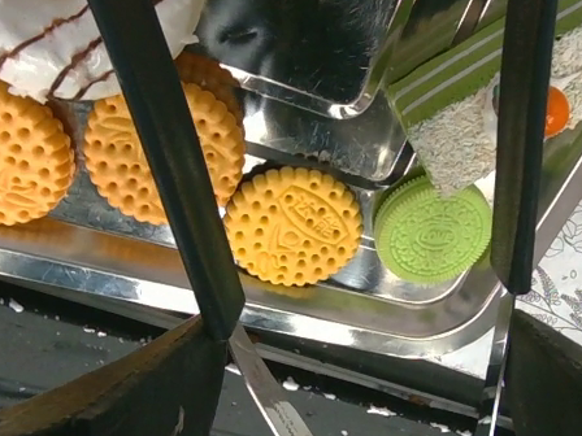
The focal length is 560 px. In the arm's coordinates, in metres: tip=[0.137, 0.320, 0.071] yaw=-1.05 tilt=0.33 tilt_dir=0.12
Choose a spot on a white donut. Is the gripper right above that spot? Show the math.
White donut: at (5, 14)
Where the gripper would land: (341, 217)
Error right in the picture ≈ -0.079 m
Error up in the picture ≈ 0.074 m
Picture right, in the arm's axes = (cos(yaw), sin(yaw)) = (cos(-1.05), sin(-1.05)) = (0.498, -0.867)
Picture up, in the arm's axes = (-sin(yaw), cos(yaw)) = (0.867, 0.498)
Move = error right × picture right + error up × picture up = -0.079 × (0.498, -0.867) + 0.074 × (0.867, 0.498) = (0.025, 0.105) m
New position = tip + move = (0.137, 0.320) + (0.025, 0.105) = (0.162, 0.425) m
Length of the move = √(0.025² + 0.105²) = 0.108 m
Lined up (within 0.02 m)? 0.108 ≥ 0.02, so no
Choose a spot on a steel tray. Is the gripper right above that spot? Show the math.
Steel tray: at (312, 52)
Where the gripper would land: (341, 217)
Error right in the picture ≈ -0.007 m
Error up in the picture ≈ 0.055 m
Picture right, in the arm's axes = (cos(yaw), sin(yaw)) = (cos(-1.05), sin(-1.05)) = (0.498, -0.867)
Picture up, in the arm's axes = (-sin(yaw), cos(yaw)) = (0.867, 0.498)
Move = error right × picture right + error up × picture up = -0.007 × (0.498, -0.867) + 0.055 × (0.867, 0.498) = (0.044, 0.033) m
New position = tip + move = (0.137, 0.320) + (0.044, 0.033) = (0.181, 0.353) m
Length of the move = √(0.044² + 0.033²) = 0.055 m
Lined up (within 0.02 m)? 0.055 ≥ 0.02, so no
